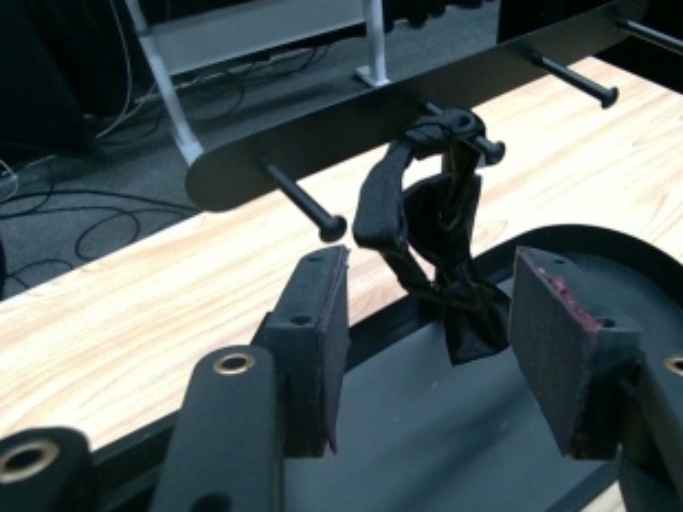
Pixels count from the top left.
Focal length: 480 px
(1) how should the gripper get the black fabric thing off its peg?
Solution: pinch the fabric gently, lift it a little so the loop clears the knob at the end, then slide it off along the peg.
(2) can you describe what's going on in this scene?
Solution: an open two-jaw gripper is facing a black fabric strap that hangs from one peg of a black rack. below it there's a dark tray with rounded edges on a light wood-grain table. in the background you can see a grey floor with loose cables and a light-coloured metal frame.
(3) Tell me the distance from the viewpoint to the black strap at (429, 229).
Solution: It's about 21.7 cm away.
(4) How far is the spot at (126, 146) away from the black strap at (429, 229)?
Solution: They're about 171.4 cm apart.
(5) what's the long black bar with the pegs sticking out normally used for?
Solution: it's a rack for hanging things like straps, bags or clothes.
